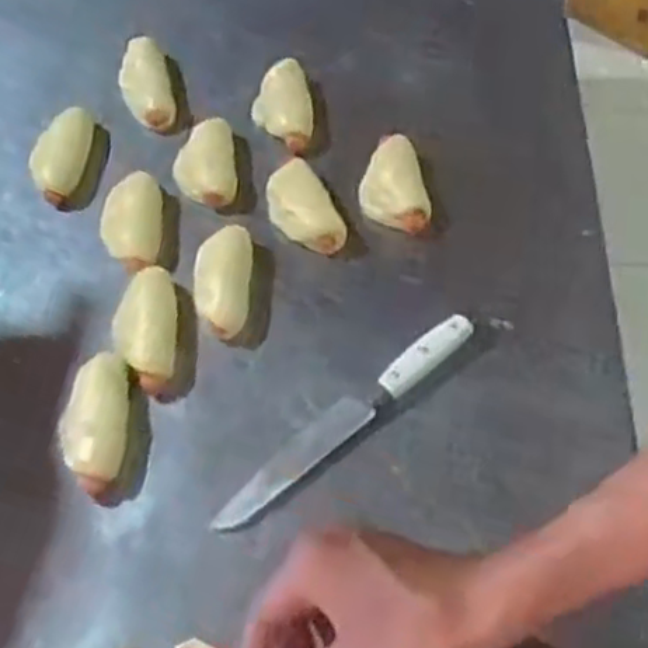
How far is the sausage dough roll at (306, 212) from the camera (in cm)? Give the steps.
Endpoints: (273, 171), (335, 254)
Real size ≈ 7.8 cm
Apparent size = √((335 − 273)² + (254 − 171)²) = 104 px
Focal length ≈ 940 px
Depth = focal length × real size / apparent size = 940 × 7.8 / 104 = 70.5 cm
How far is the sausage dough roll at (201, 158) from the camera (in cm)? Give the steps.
Endpoints: (214, 116), (214, 209)
Real size ≈ 7.3 cm
Apparent size = 209 − 116 = 93 px
Depth = focal length × real size / apparent size = 940 × 7.3 / 93 = 73.8 cm
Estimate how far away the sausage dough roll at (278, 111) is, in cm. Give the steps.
Endpoints: (293, 57), (293, 152)
Real size ≈ 7.9 cm
Apparent size = 152 − 57 = 95 px
Depth = focal length × real size / apparent size = 940 × 7.9 / 95 = 78.2 cm
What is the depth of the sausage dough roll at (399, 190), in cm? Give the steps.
Endpoints: (394, 133), (395, 230)
Real size ≈ 7.5 cm
Apparent size = √((395 − 394)² + (230 − 133)²) = 97 px
Depth = focal length × real size / apparent size = 940 × 7.5 / 97 = 72.7 cm
